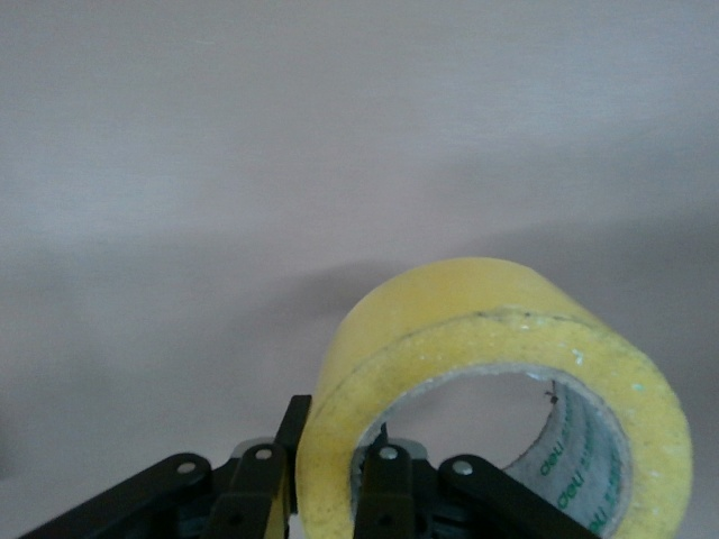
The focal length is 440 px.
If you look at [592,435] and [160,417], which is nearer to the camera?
[592,435]

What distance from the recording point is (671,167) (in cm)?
23.6

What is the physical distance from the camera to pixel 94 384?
258mm

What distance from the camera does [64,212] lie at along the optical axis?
237 millimetres

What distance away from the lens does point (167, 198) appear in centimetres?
23.7

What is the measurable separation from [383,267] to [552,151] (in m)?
0.111

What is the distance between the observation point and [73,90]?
0.225 m

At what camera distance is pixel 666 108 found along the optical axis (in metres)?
0.230

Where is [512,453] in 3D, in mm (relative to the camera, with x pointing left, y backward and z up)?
(-94, -271, -112)

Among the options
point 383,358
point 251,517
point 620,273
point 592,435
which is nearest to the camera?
point 251,517

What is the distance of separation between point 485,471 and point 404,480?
0.069 ft

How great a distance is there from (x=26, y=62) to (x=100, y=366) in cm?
16.8

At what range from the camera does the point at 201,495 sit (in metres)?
0.107

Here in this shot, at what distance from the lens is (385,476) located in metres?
0.108

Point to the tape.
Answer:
(494, 382)

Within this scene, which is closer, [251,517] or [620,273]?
[251,517]

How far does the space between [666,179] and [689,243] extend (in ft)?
0.130

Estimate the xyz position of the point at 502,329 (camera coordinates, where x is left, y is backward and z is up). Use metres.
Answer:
(-0.034, -0.105, -0.013)
